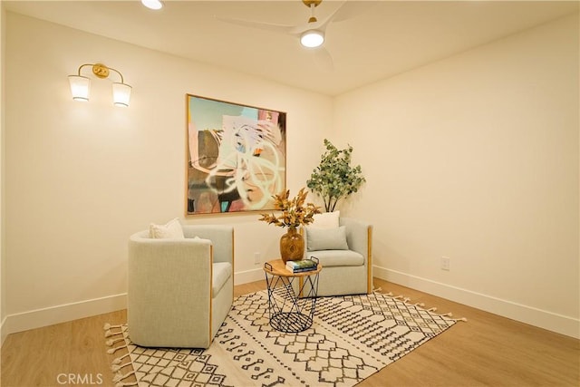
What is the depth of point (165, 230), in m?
2.541
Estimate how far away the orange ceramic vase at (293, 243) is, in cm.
266.6
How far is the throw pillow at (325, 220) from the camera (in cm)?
363.7
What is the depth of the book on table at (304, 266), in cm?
247.9
